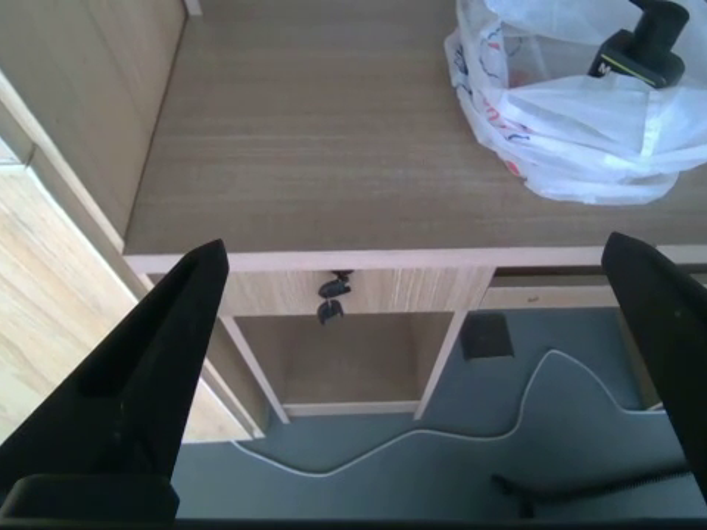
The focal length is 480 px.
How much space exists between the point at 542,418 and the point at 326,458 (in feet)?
1.493

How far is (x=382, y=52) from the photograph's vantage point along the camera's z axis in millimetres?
522

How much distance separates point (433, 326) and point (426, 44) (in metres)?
0.379

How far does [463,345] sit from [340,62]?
28.86 inches

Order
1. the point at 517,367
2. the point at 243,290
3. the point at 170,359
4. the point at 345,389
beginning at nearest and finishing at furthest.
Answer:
the point at 170,359 → the point at 243,290 → the point at 345,389 → the point at 517,367

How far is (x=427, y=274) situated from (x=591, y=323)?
839mm

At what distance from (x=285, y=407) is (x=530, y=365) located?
546 mm

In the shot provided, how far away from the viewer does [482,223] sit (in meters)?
0.401

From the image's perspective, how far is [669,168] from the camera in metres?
0.388

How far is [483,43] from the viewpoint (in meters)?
0.421

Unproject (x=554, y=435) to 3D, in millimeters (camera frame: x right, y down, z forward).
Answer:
(415, 351, 970)

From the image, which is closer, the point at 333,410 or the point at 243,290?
the point at 243,290

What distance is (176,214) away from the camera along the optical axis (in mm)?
406

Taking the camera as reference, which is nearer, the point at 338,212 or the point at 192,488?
the point at 338,212

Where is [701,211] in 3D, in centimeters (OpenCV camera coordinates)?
(30.3, -4.7, 40.8)

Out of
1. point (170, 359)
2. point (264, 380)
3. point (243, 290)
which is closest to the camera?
point (170, 359)

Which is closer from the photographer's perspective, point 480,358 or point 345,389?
point 345,389

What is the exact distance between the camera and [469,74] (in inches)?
16.77

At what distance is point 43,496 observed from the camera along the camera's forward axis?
0.062m

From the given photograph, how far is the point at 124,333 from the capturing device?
9.2 centimetres

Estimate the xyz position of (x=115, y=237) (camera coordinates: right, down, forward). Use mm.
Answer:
(-184, -21, 379)

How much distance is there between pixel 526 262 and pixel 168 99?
1.220 ft

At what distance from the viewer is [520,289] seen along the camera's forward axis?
47.9 centimetres
